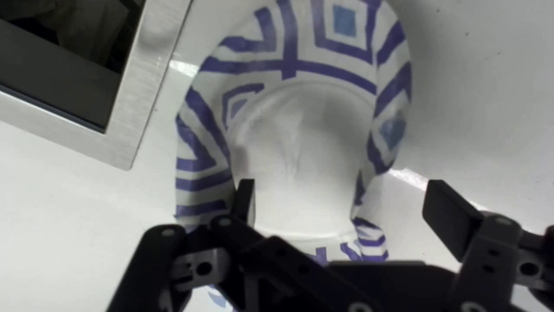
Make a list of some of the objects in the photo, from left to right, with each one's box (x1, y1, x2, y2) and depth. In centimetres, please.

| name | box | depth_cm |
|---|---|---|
| silver metal framed box | [0, 0, 191, 169] | 14.4 |
| white and purple patterned bowl | [175, 0, 412, 261] | 16.1 |

